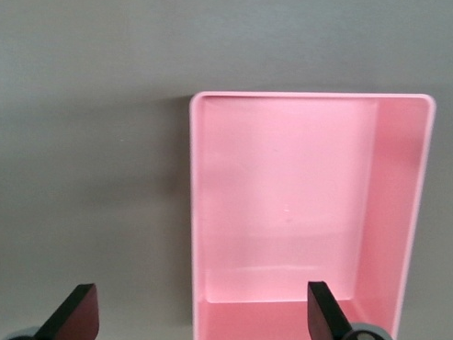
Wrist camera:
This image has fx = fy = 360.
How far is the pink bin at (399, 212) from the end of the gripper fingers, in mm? 324
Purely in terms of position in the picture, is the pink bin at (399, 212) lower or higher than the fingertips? higher
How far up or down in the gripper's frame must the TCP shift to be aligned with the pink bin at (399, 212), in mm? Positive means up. -31
